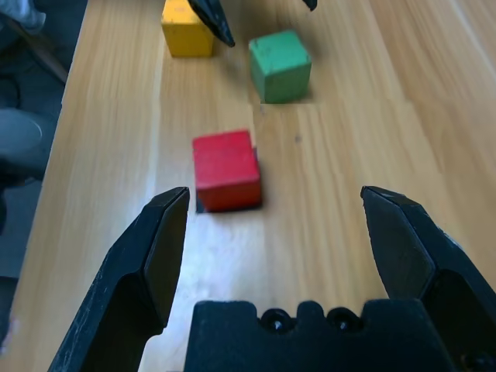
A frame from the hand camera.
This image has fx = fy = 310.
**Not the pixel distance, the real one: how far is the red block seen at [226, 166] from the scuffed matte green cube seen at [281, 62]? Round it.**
about 10 cm

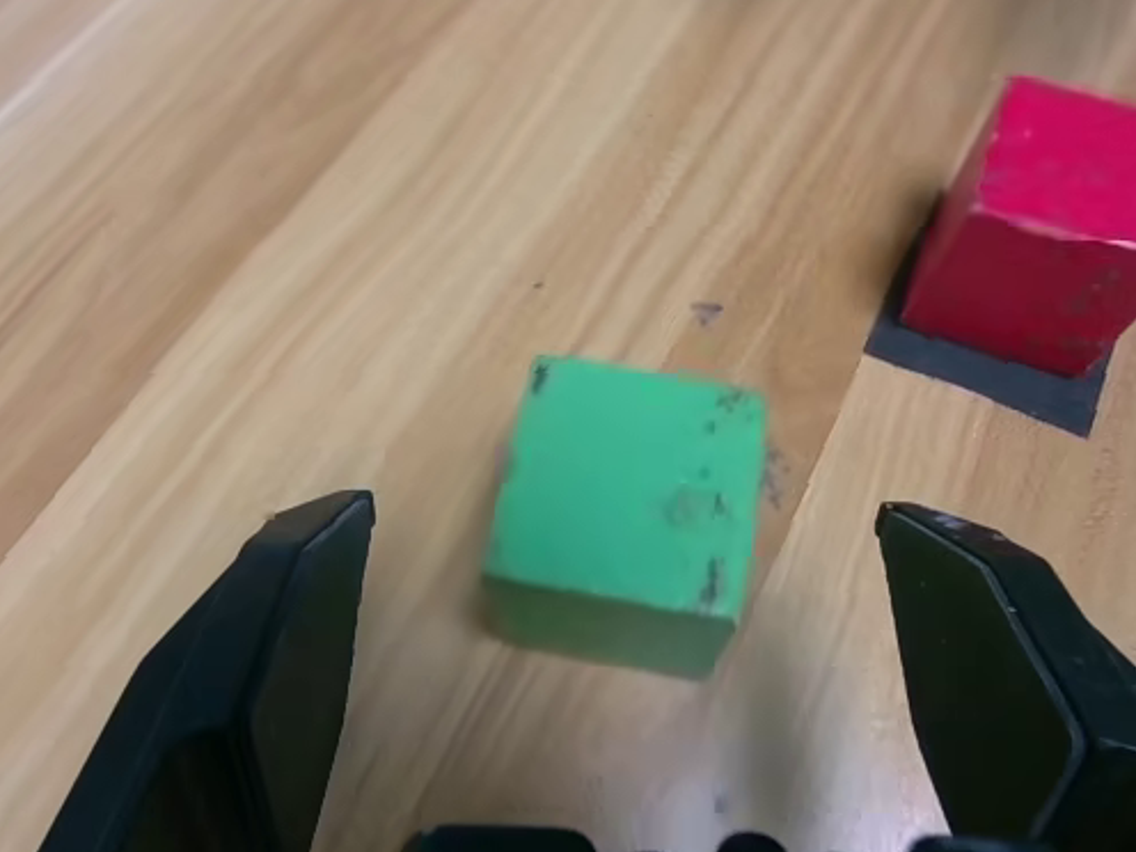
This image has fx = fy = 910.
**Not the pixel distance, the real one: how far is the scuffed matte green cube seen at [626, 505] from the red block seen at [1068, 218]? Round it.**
about 10 cm

